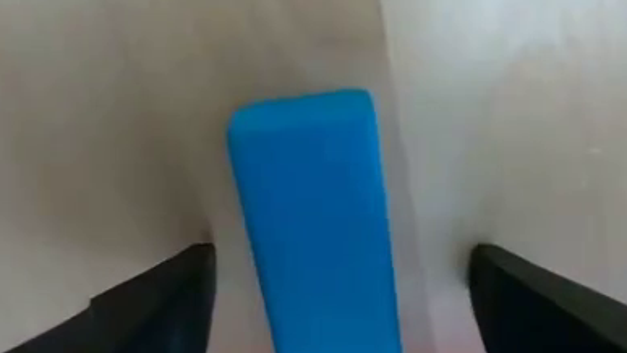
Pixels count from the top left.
1. From the tips of the fingers, how far is it to the blue block? Tell me briefly.
2.9 cm, roughly.
